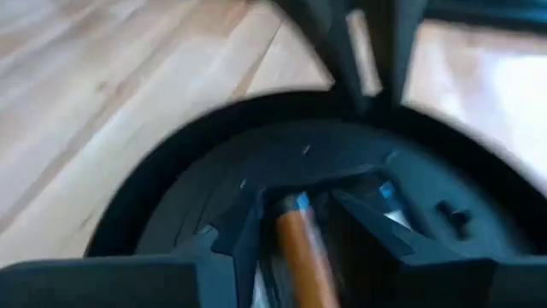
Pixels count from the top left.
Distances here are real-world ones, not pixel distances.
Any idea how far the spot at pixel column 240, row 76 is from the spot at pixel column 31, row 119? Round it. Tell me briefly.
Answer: 16 centimetres or so.
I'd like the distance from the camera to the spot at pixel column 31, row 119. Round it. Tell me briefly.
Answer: 20 centimetres.
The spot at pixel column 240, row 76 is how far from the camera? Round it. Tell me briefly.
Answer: Depth: 24 centimetres.
